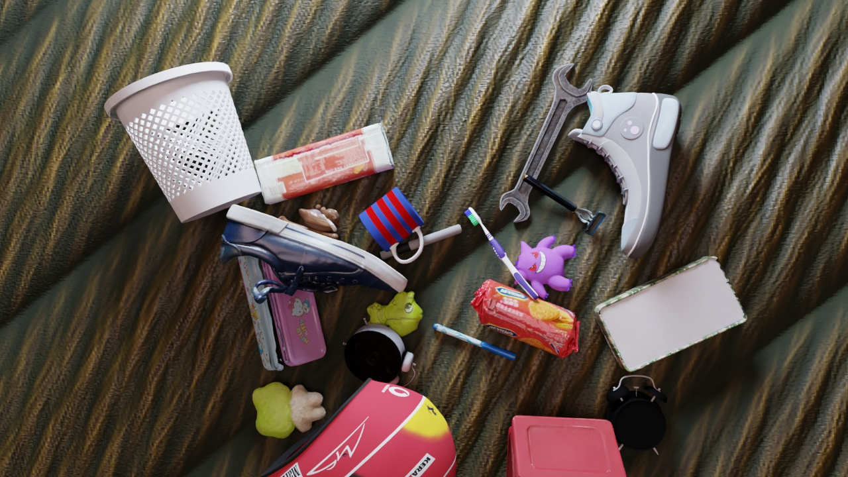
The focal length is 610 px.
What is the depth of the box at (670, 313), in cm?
94.8
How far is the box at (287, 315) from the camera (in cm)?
100.5
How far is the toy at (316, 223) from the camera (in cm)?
100.0
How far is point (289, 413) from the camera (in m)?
0.97
